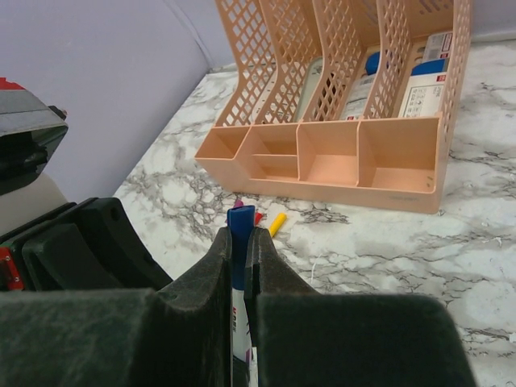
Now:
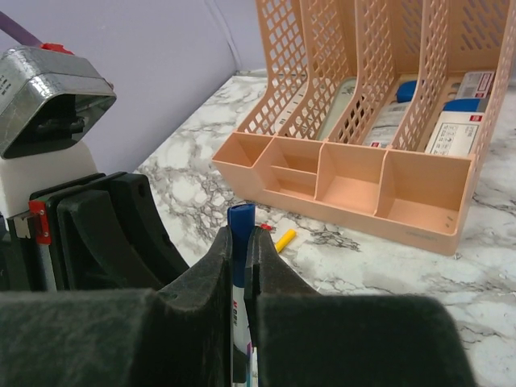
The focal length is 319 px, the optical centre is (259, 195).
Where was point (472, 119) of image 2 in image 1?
[438, 80]
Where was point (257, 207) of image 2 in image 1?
[246, 197]
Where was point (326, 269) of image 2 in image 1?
[319, 245]
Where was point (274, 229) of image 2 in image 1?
[265, 215]
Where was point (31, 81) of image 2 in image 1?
out of view
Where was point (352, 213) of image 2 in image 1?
[336, 187]
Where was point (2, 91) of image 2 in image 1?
out of view
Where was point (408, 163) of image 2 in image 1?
[381, 130]
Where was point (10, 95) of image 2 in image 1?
out of view
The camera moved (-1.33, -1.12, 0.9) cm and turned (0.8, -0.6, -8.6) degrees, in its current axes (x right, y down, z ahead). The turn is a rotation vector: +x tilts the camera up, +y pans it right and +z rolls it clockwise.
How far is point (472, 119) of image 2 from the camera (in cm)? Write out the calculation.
Match in image 1: (438, 80)
Lens distortion: small
With the camera's turn undone = (438, 80) rotated by (-0.8, 0.6, 8.6) degrees = (457, 113)
Parallax in x = 457 − 472 = -15 px
Pixels from centre = 457 − 259 = 198 px
Depth = (focal length × move right − pixels from centre × move ahead) / parallax = (319 × (-1.33) − 198 × 0.9) / (-15) = (-424.27 − 178.2) / (-15) = -602.47 / (-15) = 40.2 cm
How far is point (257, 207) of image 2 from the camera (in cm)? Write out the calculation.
Match in image 1: (246, 197)
Lens distortion: small
With the camera's turn undone = (246, 197) rotated by (-0.8, 0.6, 8.6) degrees = (249, 200)
Parallax in x = 249 − 257 = -8 px, too small to triangulate
Depth by eye ≈ 49.9 cm
